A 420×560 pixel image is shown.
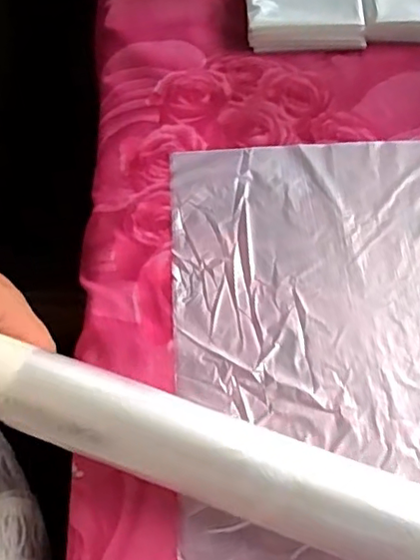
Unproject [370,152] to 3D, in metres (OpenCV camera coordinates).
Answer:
(0.113, -0.090, 0.388)

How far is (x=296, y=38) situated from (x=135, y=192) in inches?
6.57

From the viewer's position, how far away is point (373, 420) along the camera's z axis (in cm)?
32.8

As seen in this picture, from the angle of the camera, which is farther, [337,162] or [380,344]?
[337,162]

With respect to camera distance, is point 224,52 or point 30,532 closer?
point 30,532

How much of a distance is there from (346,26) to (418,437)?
28.7 cm

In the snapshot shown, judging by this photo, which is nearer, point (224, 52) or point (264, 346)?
point (264, 346)

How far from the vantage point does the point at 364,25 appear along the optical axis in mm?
402

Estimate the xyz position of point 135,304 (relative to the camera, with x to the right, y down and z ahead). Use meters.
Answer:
(-0.044, 0.014, 0.360)

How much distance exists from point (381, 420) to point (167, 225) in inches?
6.96

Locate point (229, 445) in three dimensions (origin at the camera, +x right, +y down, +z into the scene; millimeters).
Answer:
(11, 79, 290)

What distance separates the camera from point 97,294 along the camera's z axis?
14.38 inches

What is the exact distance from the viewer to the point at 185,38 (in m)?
0.434

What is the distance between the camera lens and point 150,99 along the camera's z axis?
0.410m

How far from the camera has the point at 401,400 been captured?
0.331 metres

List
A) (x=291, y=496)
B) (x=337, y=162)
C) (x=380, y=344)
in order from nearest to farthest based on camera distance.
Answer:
(x=291, y=496) < (x=380, y=344) < (x=337, y=162)

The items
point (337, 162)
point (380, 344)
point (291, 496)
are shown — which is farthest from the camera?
point (337, 162)

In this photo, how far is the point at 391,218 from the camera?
370 millimetres

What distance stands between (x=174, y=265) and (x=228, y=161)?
8.2 centimetres

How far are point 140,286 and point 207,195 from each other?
7.4cm

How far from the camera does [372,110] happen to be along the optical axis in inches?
15.64

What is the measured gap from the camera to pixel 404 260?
360 mm

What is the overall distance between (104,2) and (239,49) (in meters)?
0.125
